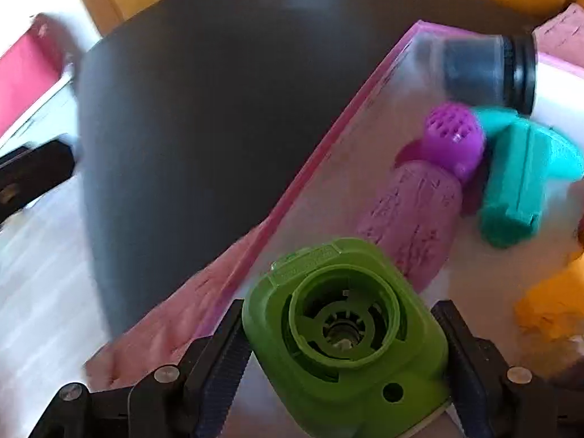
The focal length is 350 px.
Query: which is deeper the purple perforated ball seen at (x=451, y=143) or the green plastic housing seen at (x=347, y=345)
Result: The purple perforated ball
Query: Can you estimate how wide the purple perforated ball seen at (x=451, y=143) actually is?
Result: 3.1 centimeters
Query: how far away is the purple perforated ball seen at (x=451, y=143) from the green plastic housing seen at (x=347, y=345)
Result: 10.4 centimeters
